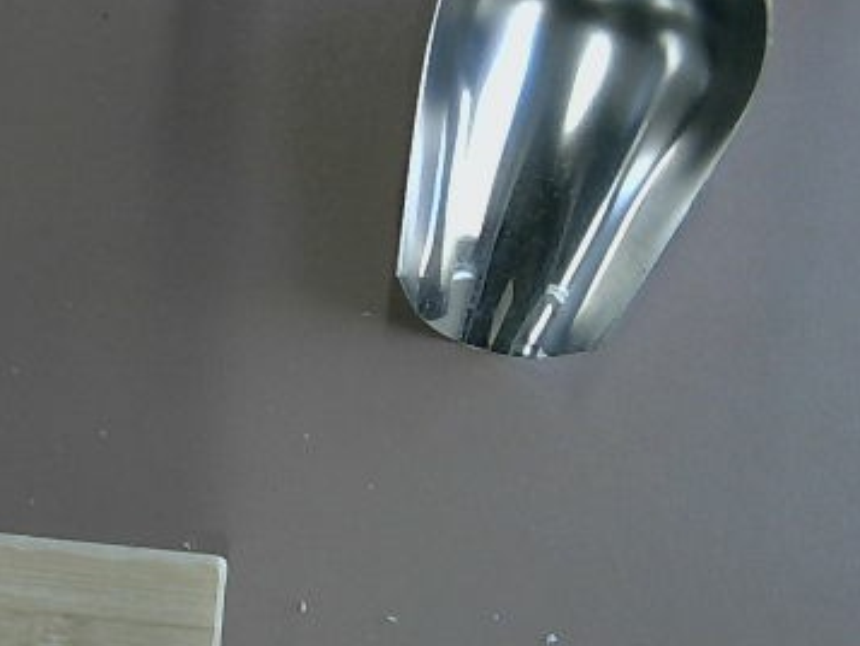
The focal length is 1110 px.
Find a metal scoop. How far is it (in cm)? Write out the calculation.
Location: (576, 114)
Opposite edges: (436, 2), (758, 83)
Apparent size = √((758 − 436)² + (83 − 2)²) = 332 px
Actual size ≈ 9.6 cm
Depth = focal length × actual size / apparent size = 1110 × 9.6 / 332 = 32.1 cm
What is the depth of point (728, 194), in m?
0.362
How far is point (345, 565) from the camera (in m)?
0.363
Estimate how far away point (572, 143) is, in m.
0.339
